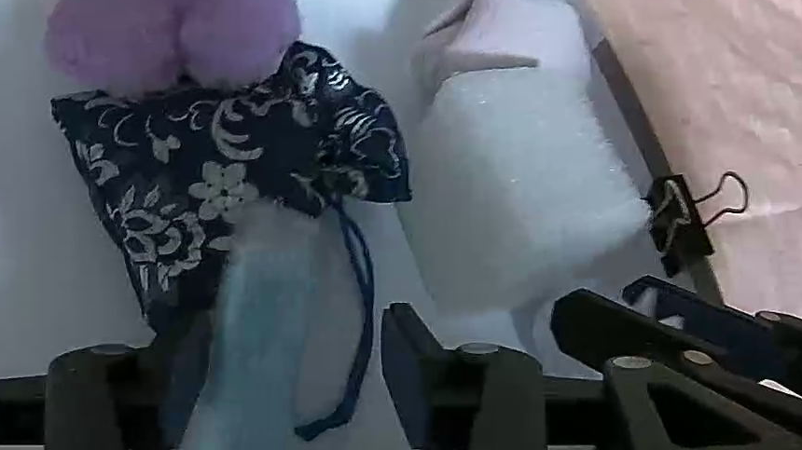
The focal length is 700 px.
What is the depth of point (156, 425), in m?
0.097
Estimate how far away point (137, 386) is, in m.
0.101
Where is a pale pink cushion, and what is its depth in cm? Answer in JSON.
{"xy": [490, 29], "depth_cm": 21.4}
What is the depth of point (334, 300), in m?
0.202
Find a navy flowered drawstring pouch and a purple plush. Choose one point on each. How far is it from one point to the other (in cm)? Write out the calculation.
Navy flowered drawstring pouch: pixel (211, 169), depth ≈ 18.6 cm
Purple plush: pixel (164, 24), depth ≈ 20.0 cm
Gap in the image plane ≈ 4.5 cm
Depth gap = 20.0 - 18.6 = 1.4 cm
Straight-line distance = sqrt(gap in the image plane^2 + depth gap^2) = sqrt(4.5^2 + 1.4^2) = 4.7 cm
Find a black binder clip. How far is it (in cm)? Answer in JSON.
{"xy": [682, 211], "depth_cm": 22.2}
